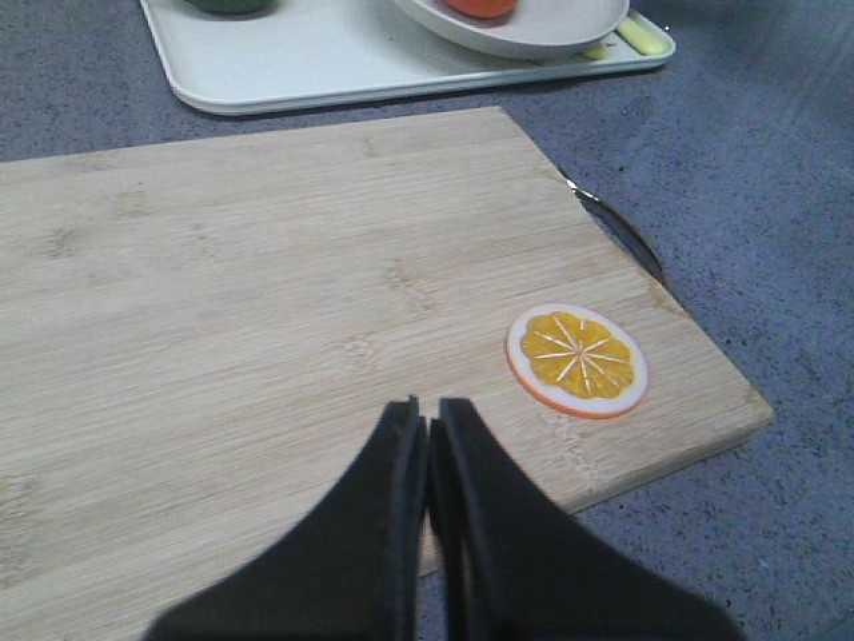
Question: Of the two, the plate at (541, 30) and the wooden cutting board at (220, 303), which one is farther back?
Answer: plate

